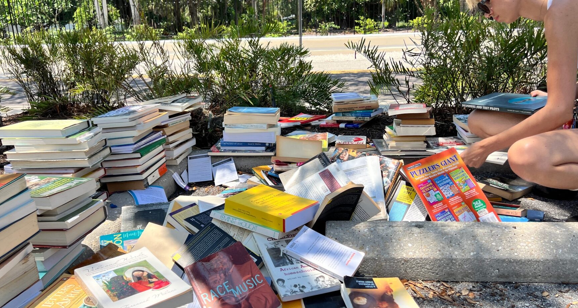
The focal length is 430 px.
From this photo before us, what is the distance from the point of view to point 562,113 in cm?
217

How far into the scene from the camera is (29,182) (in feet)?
7.35

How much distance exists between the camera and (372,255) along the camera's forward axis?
202 centimetres

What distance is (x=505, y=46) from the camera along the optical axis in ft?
11.6

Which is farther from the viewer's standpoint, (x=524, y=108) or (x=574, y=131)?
(x=524, y=108)

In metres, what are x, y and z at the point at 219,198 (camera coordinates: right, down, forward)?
(-0.43, 0.27, 2.68)

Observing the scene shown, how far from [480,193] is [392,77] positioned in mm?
1859

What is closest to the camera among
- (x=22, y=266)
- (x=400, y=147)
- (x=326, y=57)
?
(x=22, y=266)

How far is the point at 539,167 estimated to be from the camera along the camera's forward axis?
2.25 metres

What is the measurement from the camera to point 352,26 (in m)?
16.0

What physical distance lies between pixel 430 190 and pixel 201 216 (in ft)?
4.23

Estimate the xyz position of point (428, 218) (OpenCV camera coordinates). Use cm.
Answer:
(81, 38, 254)

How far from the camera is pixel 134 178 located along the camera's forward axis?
3.07 metres

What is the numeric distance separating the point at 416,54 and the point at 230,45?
171cm

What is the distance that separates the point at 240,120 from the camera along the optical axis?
357 cm

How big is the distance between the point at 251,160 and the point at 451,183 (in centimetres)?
170

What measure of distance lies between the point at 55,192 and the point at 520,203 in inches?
107

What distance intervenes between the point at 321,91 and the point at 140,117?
6.57ft

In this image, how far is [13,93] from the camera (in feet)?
15.0

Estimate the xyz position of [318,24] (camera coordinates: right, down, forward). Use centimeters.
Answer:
(112, -488, 1631)

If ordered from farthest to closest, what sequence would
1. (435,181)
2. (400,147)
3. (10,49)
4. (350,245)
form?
(10,49) → (400,147) → (435,181) → (350,245)

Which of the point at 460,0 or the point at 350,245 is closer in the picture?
the point at 350,245

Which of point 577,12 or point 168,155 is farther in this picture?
point 168,155
